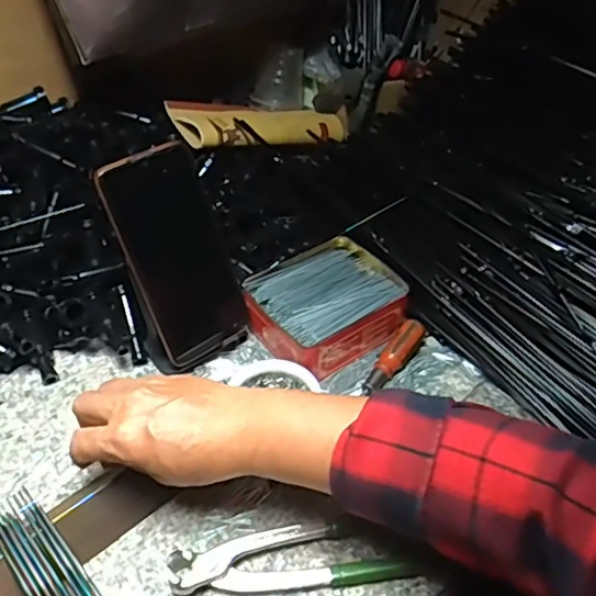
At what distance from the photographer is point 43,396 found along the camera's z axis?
51.7 cm

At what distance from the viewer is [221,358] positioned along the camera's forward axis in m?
0.545

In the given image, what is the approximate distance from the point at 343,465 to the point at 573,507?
4.74 inches

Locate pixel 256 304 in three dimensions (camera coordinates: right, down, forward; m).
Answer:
(-0.035, 0.006, 0.534)

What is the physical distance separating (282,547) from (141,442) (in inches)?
4.84

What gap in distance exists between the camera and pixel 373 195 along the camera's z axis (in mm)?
613

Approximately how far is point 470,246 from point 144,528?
13.99 inches

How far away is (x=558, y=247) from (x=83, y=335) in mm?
413

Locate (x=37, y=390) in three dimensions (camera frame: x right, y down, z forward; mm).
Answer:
(-214, 76, 523)

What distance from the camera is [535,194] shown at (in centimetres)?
55.7

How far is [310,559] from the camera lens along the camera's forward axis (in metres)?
0.415

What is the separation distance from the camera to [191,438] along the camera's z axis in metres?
0.380

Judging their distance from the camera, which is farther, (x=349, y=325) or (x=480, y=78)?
(x=480, y=78)

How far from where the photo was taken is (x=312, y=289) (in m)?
0.550

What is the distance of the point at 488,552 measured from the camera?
0.318m

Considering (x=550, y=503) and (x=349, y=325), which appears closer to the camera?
(x=550, y=503)

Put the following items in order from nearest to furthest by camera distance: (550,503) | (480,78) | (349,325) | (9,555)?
(550,503) → (9,555) → (349,325) → (480,78)

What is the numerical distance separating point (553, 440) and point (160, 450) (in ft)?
0.741

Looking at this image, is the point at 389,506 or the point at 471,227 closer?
the point at 389,506

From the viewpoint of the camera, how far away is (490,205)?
0.563 m

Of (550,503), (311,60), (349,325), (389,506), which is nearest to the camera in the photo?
(550,503)

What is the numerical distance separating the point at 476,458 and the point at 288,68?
1.902ft

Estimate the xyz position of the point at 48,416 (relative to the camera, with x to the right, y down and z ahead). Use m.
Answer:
(-0.198, 0.094, 0.504)
